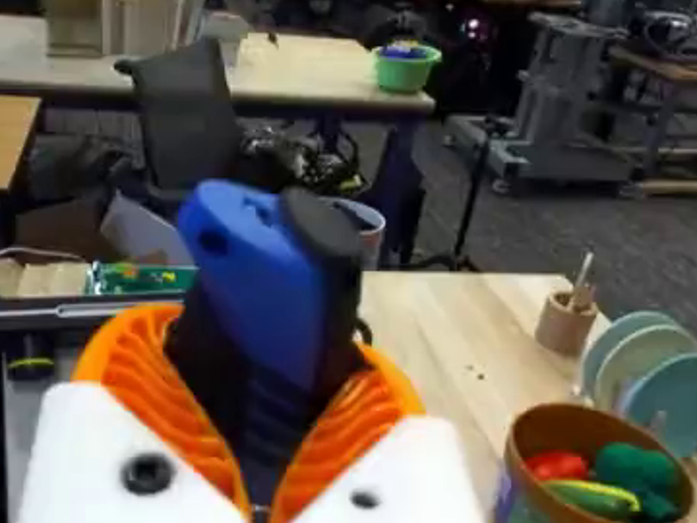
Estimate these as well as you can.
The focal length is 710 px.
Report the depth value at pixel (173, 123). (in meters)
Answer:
Estimated at 1.74 m.
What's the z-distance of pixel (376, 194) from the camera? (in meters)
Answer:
It's about 2.84 m away.
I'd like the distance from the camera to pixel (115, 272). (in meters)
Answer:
It's 0.85 m away.
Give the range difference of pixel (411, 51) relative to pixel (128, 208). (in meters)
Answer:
By about 1.37 m.
